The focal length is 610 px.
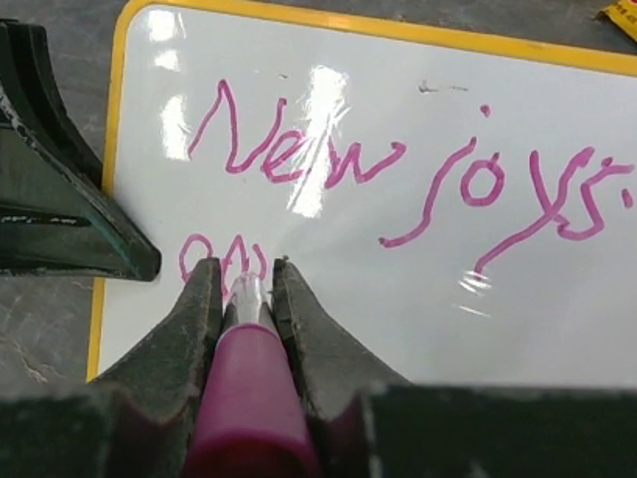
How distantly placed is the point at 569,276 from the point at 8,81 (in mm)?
212

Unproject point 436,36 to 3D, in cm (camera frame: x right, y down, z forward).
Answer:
(3.8, -6.6, 19.9)

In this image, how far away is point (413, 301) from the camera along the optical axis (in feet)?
0.726

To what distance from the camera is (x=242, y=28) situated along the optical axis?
0.734ft

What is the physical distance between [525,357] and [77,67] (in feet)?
1.196

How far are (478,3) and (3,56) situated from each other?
283 millimetres

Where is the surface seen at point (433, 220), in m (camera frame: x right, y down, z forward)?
(0.039, -0.007, 0.212)

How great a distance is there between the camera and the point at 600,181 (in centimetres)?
19.0

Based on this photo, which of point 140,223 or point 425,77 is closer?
point 425,77

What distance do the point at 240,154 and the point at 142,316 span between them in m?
0.090

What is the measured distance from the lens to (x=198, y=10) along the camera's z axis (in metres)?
0.228

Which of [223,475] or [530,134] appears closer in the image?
[223,475]

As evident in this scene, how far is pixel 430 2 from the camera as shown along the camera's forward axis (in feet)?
1.272

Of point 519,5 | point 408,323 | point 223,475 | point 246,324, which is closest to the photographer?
point 223,475

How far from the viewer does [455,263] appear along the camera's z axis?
0.698 ft

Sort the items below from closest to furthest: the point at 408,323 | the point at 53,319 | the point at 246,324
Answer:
the point at 246,324 → the point at 408,323 → the point at 53,319

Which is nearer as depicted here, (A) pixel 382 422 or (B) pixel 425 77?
(A) pixel 382 422

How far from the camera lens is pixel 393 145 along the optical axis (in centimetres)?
21.1

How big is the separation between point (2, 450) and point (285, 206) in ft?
0.657

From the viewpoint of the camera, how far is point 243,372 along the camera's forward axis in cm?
7.8

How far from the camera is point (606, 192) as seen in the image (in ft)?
0.626

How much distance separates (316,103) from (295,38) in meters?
0.025

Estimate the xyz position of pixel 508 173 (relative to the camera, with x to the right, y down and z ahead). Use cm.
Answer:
(6.0, -2.1, 20.0)
